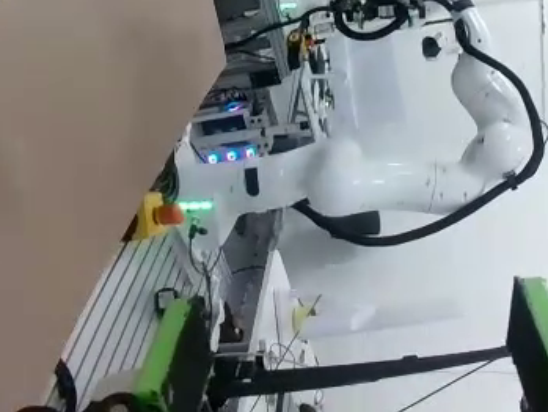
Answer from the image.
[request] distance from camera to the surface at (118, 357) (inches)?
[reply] 35.2 inches
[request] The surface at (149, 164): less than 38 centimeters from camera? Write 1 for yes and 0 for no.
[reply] 0
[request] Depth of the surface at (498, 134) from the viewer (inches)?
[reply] 41.4 inches
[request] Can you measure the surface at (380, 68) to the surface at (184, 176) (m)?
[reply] 3.109 meters
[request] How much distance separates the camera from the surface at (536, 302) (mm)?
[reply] 121 millimeters
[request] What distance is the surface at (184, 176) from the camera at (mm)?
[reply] 1163 millimeters
